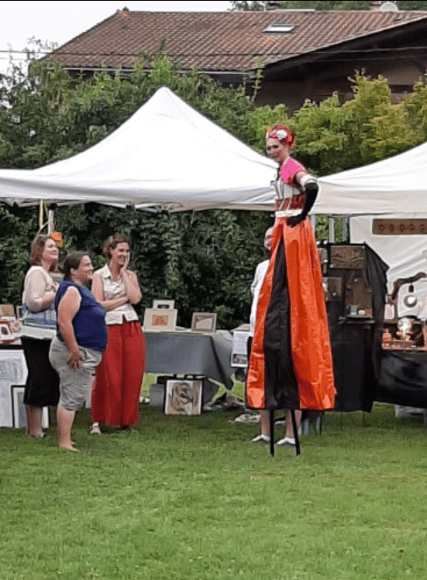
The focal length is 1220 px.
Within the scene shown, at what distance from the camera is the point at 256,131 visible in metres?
18.6

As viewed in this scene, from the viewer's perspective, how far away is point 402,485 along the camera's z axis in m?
7.29

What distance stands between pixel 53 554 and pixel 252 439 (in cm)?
390

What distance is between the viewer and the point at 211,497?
686cm

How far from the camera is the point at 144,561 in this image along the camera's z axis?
541 cm

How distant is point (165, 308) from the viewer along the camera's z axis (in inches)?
452

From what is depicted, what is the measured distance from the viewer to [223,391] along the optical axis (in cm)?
1234

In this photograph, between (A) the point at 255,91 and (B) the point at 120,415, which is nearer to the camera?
(B) the point at 120,415

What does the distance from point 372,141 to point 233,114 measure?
271cm

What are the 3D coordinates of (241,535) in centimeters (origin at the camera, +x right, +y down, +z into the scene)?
(14, 119, 592)

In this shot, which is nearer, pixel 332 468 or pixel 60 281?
pixel 332 468

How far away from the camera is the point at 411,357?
9.88 metres

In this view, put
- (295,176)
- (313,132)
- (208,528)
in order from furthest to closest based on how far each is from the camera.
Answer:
(313,132)
(295,176)
(208,528)

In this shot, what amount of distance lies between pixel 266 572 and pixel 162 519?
1.12m

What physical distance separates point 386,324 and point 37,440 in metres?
3.12

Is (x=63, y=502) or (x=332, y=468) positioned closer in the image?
(x=63, y=502)

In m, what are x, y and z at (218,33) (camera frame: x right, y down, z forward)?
(0.15, -6.90, 32.75)

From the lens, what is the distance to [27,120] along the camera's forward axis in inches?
690

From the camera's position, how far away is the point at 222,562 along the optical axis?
5406 mm

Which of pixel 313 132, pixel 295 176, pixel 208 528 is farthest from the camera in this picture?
pixel 313 132

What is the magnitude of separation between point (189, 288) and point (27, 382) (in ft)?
25.8

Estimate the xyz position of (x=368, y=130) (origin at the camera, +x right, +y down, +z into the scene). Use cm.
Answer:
(255, -263, 2003)

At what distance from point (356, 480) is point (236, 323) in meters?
9.57
